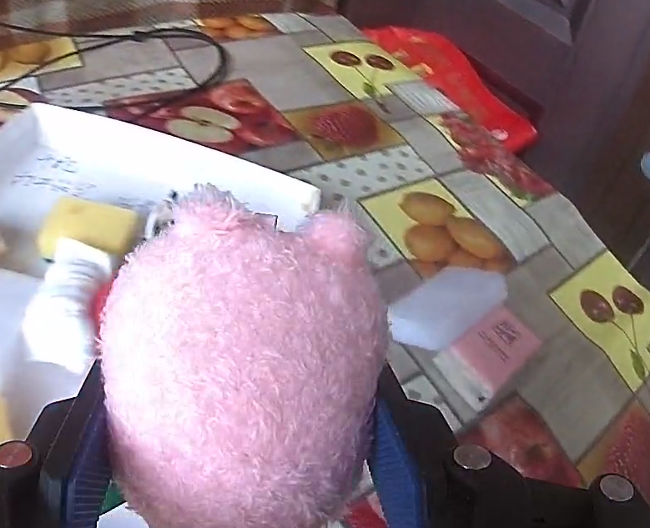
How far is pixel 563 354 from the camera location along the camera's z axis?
1.246 ft

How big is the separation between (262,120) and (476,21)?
0.56 meters

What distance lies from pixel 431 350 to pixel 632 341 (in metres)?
0.21

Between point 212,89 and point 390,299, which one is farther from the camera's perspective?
point 212,89

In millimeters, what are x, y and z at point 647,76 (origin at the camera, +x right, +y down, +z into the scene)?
(396, -212, 499)

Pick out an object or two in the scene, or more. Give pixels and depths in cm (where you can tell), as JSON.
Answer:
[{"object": "white roll", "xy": [67, 305], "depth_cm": 24.2}, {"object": "fruit-print cloth", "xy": [613, 309], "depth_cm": 42.7}, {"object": "cable", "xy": [57, 108]}, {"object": "pink packet", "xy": [492, 351], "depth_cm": 32.8}, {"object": "white foam block", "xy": [450, 305], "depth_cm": 33.8}, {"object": "fluffy pink plush toy", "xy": [242, 372], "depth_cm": 8.3}]

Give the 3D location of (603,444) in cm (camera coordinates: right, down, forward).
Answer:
(21.3, 13.4, 32.9)

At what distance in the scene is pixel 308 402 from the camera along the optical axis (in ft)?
0.28

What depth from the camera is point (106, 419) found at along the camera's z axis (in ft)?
0.28

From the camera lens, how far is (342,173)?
0.46 m

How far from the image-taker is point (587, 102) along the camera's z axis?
0.69 meters

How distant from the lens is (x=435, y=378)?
1.112 ft

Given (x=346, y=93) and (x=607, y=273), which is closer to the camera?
(x=607, y=273)

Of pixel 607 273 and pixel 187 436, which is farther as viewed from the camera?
pixel 607 273

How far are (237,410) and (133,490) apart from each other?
28 millimetres

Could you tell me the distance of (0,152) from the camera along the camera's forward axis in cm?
33.3

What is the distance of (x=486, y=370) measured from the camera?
12.52 inches

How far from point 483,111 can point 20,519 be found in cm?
86.9
